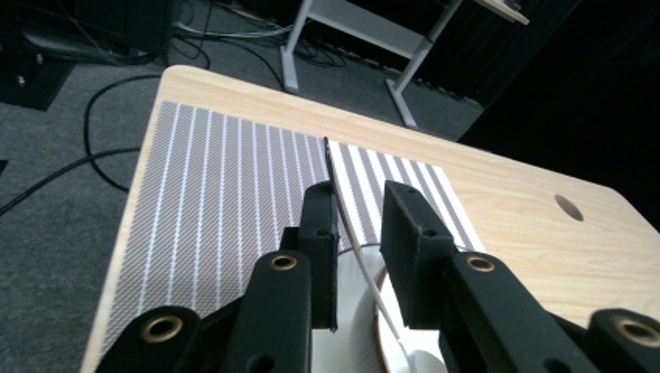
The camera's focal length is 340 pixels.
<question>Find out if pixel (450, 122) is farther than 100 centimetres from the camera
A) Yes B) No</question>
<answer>A)</answer>
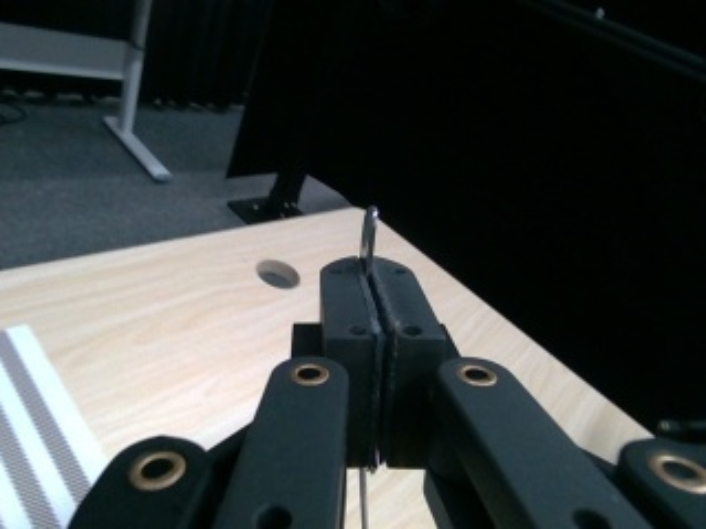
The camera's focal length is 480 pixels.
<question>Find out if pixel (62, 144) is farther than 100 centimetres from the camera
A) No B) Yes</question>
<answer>B)</answer>
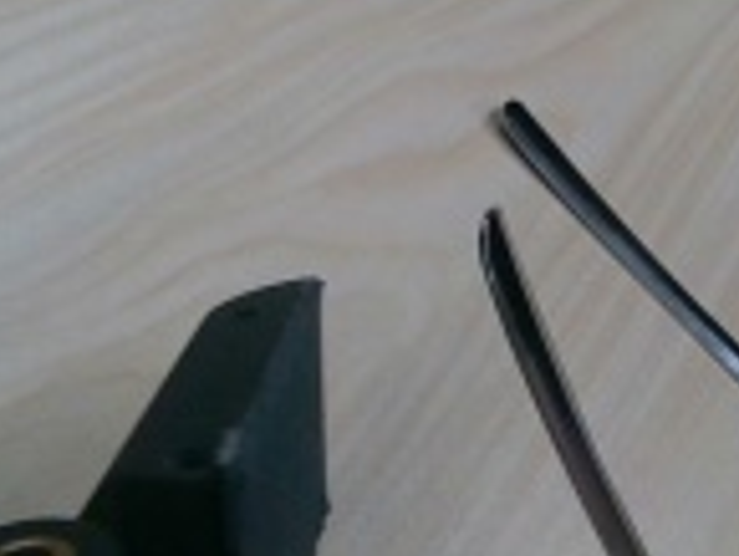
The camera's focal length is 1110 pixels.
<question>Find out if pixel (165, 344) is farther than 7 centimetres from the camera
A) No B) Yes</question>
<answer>B)</answer>
